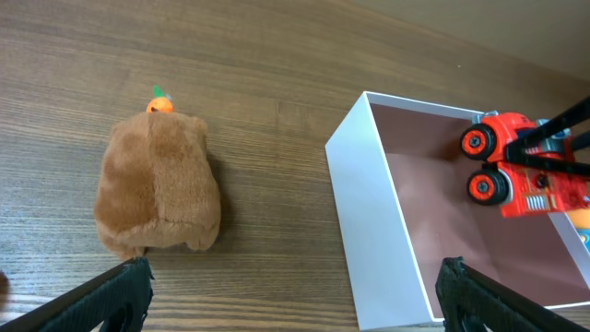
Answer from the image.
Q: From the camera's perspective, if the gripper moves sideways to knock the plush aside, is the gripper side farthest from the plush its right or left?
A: Right
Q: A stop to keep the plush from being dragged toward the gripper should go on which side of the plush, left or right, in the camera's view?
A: Right
